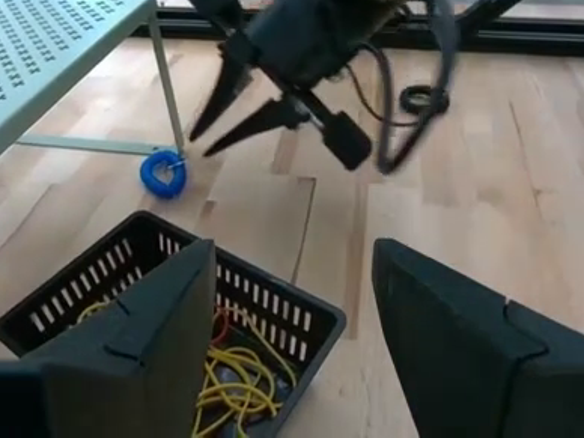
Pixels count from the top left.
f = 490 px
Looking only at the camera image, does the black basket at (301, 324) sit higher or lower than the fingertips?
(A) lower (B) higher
(A) lower
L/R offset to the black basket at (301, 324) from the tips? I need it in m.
right: 0.015 m
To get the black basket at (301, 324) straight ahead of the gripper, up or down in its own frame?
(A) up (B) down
(B) down
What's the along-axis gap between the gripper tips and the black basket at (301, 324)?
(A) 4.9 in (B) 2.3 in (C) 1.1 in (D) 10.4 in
(A) 4.9 in
